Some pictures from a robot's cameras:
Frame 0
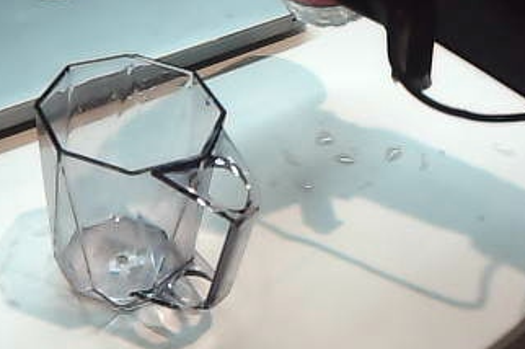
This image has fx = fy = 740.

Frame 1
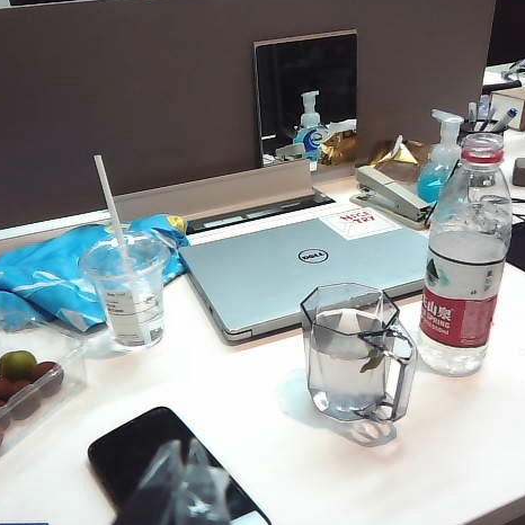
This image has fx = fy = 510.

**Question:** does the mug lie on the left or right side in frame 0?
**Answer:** Left

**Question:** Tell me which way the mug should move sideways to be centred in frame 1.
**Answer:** Left

